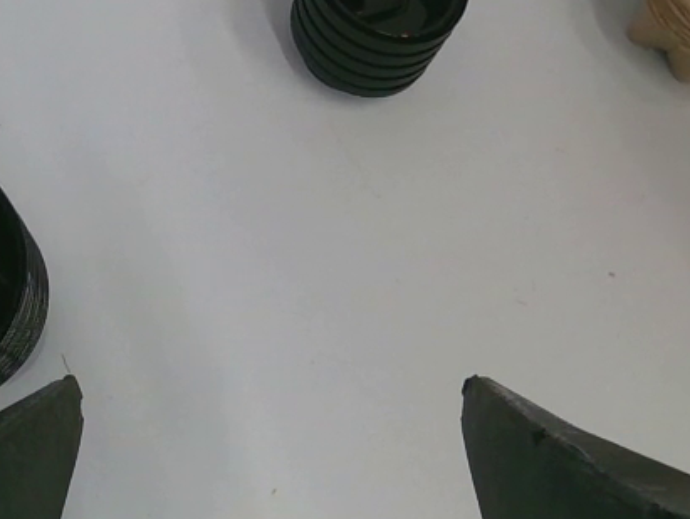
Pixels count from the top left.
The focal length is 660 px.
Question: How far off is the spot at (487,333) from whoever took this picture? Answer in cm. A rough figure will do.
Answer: It's about 41 centimeters away.

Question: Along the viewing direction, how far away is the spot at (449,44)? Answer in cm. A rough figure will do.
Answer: Around 45 centimeters.

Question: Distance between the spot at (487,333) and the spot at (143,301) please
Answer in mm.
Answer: approx 205 millimeters

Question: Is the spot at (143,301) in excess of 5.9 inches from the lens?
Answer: yes

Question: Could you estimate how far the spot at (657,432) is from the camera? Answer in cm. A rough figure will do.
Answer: The depth is 42 centimeters.

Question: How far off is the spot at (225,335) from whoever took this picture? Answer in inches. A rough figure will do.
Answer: It's roughly 14 inches from the lens.

